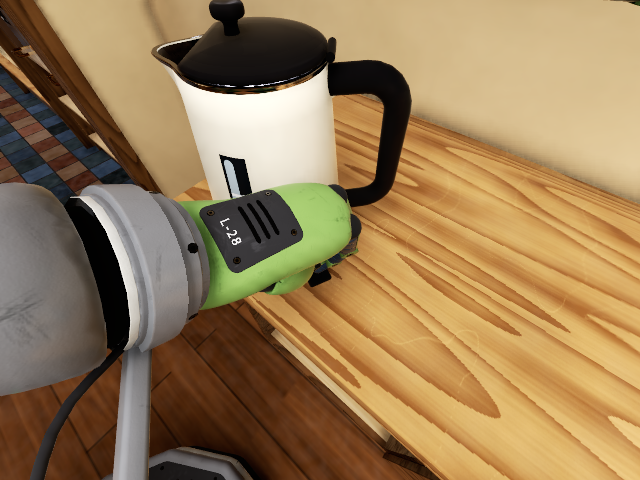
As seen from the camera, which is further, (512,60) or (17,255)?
(512,60)

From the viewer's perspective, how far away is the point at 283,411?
99.3cm

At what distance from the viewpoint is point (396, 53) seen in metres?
0.495

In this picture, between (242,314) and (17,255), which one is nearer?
(17,255)

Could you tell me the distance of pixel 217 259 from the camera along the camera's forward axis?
0.380 feet

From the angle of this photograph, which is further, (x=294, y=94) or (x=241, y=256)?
(x=294, y=94)

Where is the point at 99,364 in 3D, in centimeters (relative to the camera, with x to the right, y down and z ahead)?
(-6.7, 3.8, 8.1)

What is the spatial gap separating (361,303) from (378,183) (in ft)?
0.456

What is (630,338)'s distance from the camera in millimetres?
290

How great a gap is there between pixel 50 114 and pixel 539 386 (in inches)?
127.74

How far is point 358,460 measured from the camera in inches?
35.90

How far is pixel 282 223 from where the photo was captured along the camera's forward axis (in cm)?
13.1

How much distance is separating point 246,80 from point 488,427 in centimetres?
34.7

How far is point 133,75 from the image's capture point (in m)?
0.970

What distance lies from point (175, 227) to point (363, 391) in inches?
9.56

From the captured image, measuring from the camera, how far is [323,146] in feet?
0.782

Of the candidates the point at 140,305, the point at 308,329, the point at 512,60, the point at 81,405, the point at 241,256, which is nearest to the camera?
the point at 140,305

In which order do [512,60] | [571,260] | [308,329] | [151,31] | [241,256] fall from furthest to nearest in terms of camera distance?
[151,31], [512,60], [571,260], [308,329], [241,256]

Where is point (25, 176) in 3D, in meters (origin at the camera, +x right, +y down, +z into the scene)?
(-1.900, -0.410, 1.729)

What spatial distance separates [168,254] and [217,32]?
20.3 centimetres

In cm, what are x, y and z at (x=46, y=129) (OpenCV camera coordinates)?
(-207.3, -83.8, 203.2)

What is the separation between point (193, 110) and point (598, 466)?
1.454 ft

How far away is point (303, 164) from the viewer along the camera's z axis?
231 mm
